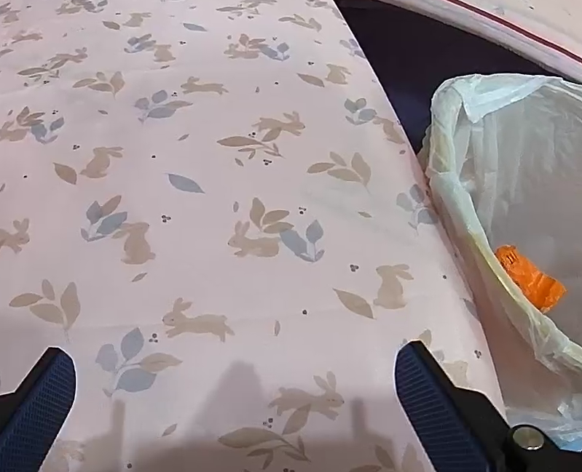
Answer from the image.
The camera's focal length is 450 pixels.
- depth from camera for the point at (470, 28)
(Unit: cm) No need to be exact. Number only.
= 36
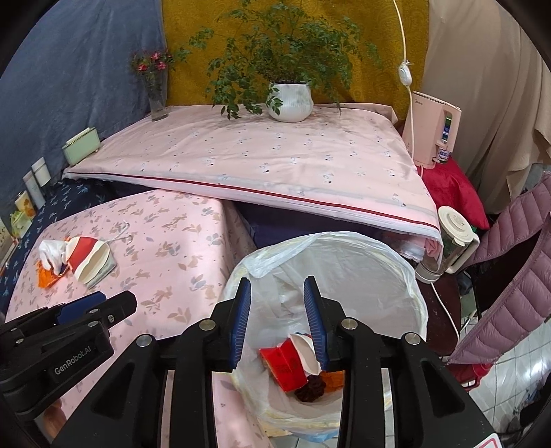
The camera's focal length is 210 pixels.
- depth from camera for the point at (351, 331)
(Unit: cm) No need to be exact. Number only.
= 7
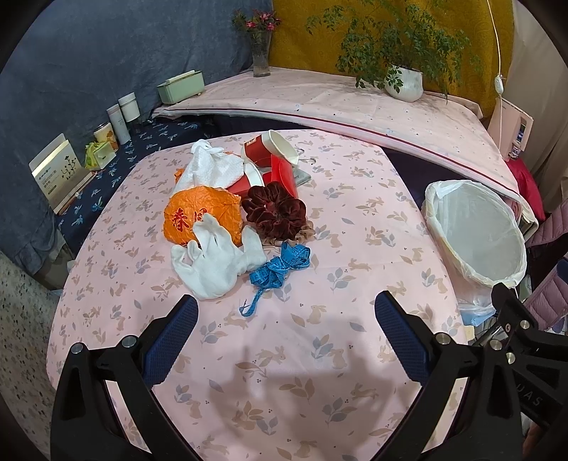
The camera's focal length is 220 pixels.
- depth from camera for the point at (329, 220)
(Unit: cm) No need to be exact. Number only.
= 32
